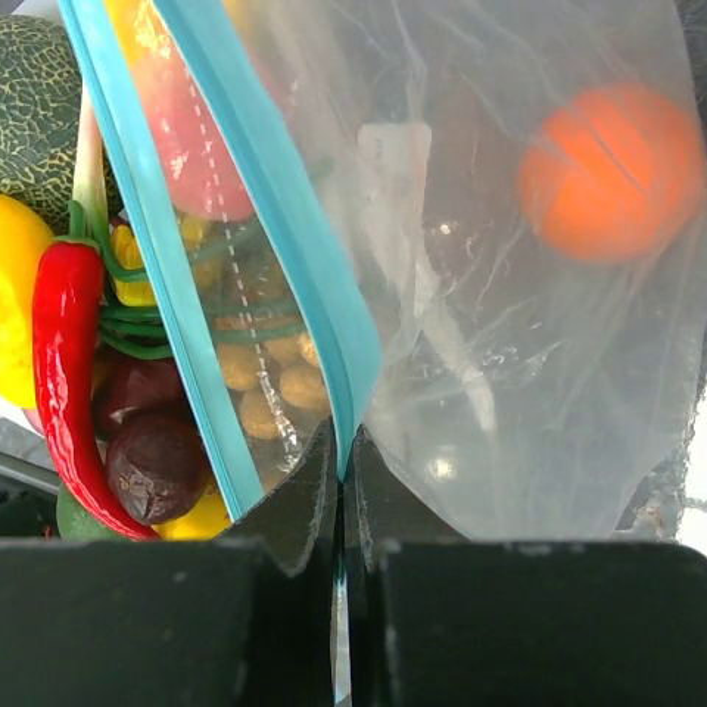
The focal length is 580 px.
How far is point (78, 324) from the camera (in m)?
0.269
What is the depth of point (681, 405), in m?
0.302
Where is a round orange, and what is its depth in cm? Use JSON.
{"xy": [611, 170], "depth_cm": 28.1}
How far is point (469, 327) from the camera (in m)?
0.323
